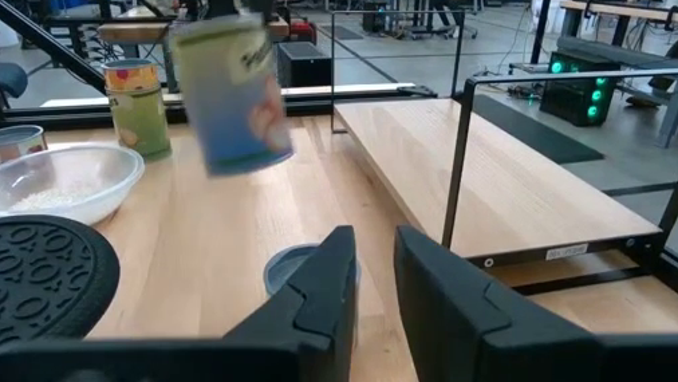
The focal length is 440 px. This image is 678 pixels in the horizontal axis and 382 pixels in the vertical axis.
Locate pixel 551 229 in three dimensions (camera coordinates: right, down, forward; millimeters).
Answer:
(175, 32, 360)

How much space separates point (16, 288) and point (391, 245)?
0.301 meters

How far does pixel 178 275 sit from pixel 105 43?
1891 mm

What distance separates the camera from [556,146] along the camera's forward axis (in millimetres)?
2637

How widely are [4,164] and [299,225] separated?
32.2 cm

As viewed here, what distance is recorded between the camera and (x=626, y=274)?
0.379 meters

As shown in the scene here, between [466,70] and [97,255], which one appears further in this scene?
[466,70]

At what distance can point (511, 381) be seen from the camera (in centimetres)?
5.2

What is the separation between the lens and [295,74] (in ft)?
7.099

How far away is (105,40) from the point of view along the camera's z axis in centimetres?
180.5

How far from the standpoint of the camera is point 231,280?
0.369 metres

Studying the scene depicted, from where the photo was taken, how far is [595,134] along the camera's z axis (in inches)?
112.13

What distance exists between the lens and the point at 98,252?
19.5cm

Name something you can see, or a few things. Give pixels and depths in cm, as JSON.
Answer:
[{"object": "shelf", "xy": [488, 182], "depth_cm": 43.7}]

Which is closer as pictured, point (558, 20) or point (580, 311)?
point (580, 311)

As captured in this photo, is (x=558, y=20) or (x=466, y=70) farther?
(x=558, y=20)

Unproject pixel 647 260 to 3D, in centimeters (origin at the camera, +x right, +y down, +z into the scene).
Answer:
(26.6, 6.0, 37.6)

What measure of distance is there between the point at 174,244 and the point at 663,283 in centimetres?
43.3
